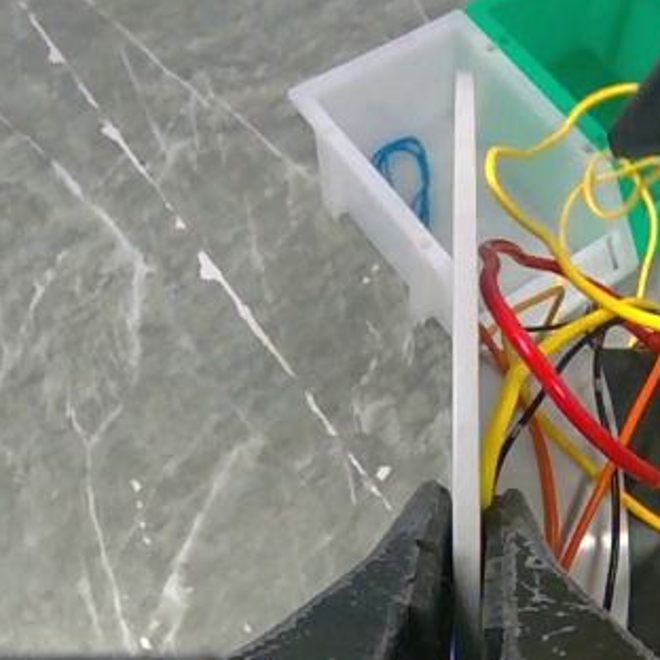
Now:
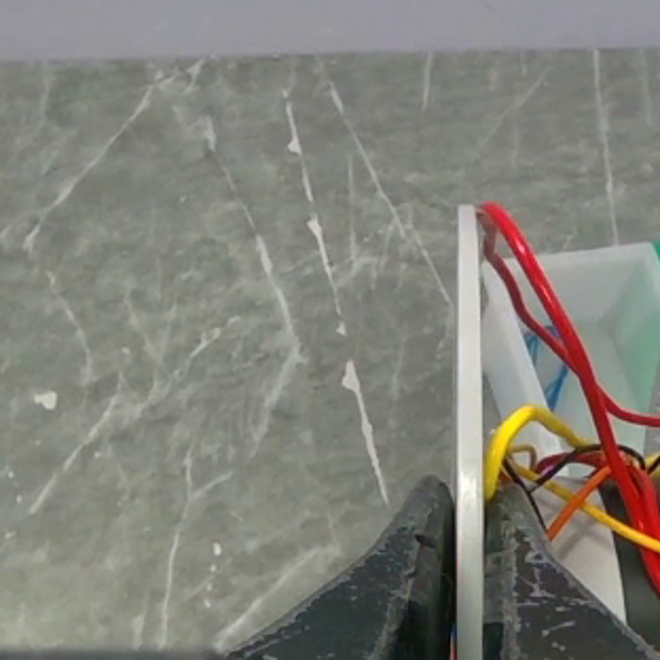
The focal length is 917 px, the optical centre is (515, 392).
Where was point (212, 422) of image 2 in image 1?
[81, 363]
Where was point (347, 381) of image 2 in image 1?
[206, 272]
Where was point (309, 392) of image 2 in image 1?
[171, 297]
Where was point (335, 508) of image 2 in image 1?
[241, 400]
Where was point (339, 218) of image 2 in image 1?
[133, 114]
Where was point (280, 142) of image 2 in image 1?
[38, 58]
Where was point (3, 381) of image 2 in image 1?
out of view
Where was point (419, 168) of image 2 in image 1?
[198, 32]
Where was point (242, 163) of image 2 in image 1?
[6, 94]
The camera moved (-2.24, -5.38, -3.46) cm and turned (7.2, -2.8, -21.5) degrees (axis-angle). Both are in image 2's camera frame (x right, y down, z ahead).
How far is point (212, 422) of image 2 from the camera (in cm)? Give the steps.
Same point in image 1: (81, 363)
Lens distortion: small
With the camera's turn undone = (81, 363) rotated by (-7.2, 2.8, 21.5) degrees = (155, 330)
Disparity in y = 330 - 422 = -92 px
Pixels from centre = 330 - 392 = -62 px
Depth = (focal length * move down - pixels from centre * move ahead) / disparity = (917 * (-5.38) - (-62) * (-3.46)) / (-92) = (-4933.46 - 214.52) / (-92) = -5147.98 / (-92) = 56.0 cm
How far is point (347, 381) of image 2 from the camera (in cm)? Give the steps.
Same point in image 1: (206, 272)
Lens distortion: small
With the camera's turn undone = (206, 272) rotated by (-7.2, 2.8, 21.5) degrees = (301, 293)
Disparity in y = 293 - 381 = -88 px
Pixels from centre = 293 - 392 = -99 px
Depth = (focal length * move down - pixels from centre * move ahead) / disparity = (917 * (-5.38) - (-99) * (-3.46)) / (-88) = (-4933.46 - 342.54) / (-88) = -5276 / (-88) = 60.0 cm
